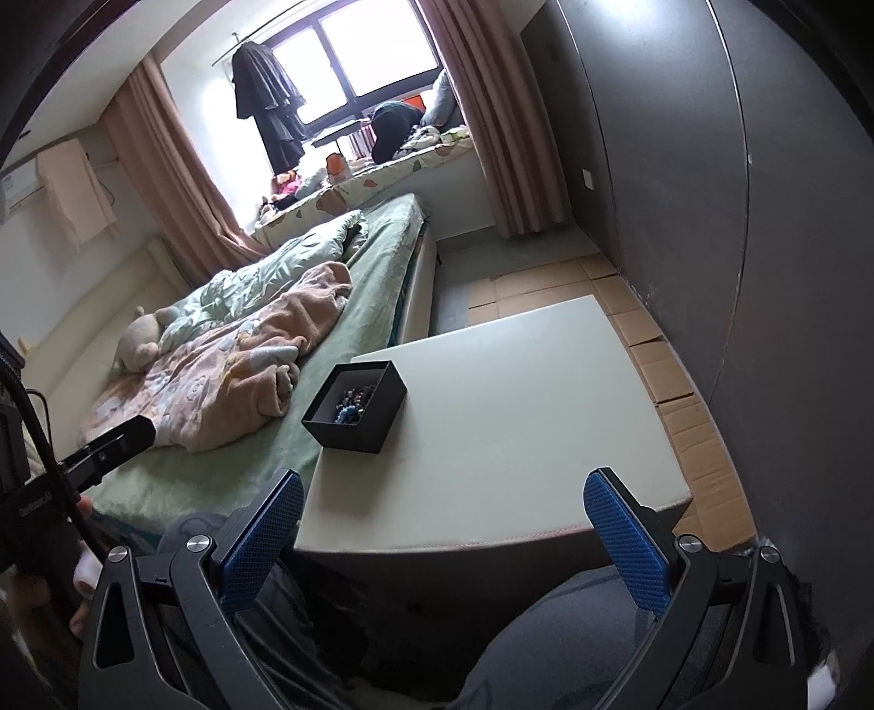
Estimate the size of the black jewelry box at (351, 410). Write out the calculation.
Physical span ≈ 13.3 cm
Edge pixels: (335, 447), (374, 361)
Span in the image = √((374 - 335)² + (447 - 361)²) = 94 px
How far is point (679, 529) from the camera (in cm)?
53.5
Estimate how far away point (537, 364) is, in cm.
43.6
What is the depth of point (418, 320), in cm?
112.3
